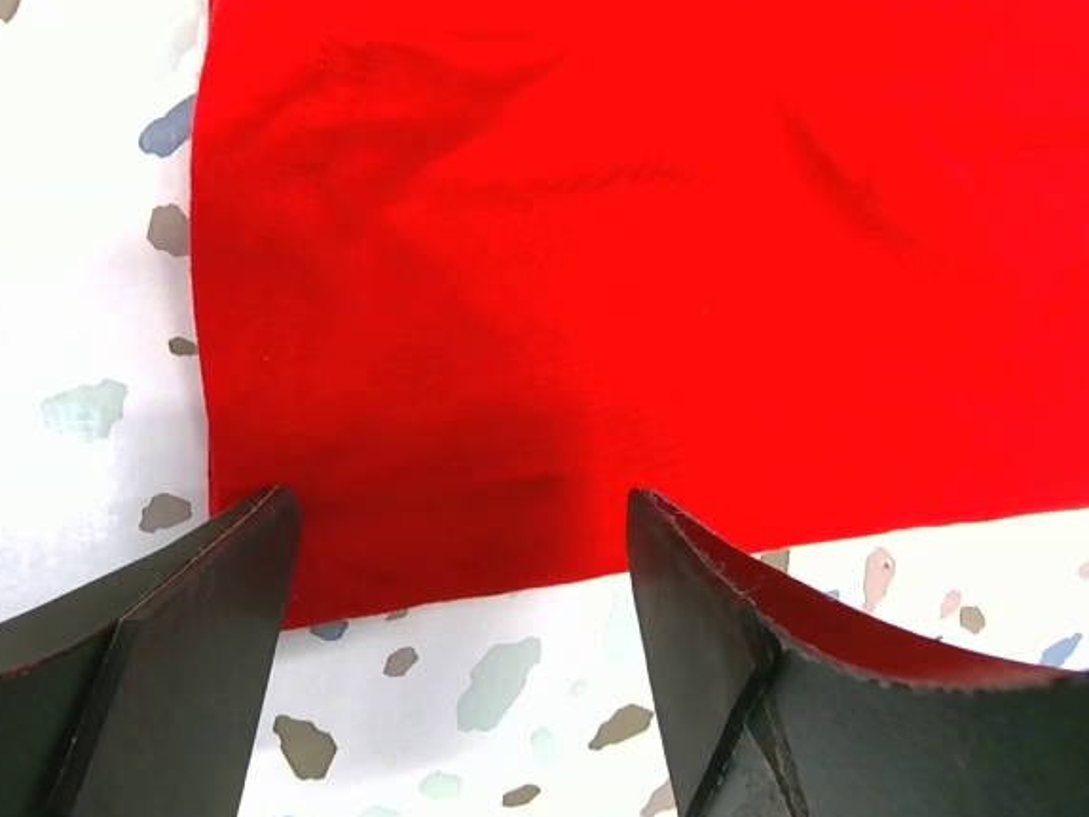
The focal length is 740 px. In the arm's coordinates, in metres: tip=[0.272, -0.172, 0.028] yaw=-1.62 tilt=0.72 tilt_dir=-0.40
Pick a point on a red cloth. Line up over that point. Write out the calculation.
Red cloth: pixel (583, 213)
Going straight down, the gripper lands at: (442, 482)
Offset right in the picture ~ 0.032 m
Offset up in the picture ~ 0.059 m
Picture right, in the arm's axes = (cos(yaw), sin(yaw)) = (cos(-1.62), sin(-1.62)) = (-0.049, -0.999)
Picture up, in the arm's axes = (-sin(yaw), cos(yaw)) = (0.999, -0.049)
Move = offset right * picture right + offset up * picture up = 0.032 * (-0.049, -0.999) + 0.059 * (0.999, -0.049) = (0.057, -0.035) m
Target = tip + move = (0.272, -0.172) + (0.057, -0.035) = (0.329, -0.207) m
Distance to move = sqrt(0.057**2 + (-0.035)**2) = 0.067 m
Lined up to begin with (within 0.02 m)? 0.067 >= 0.02, so no
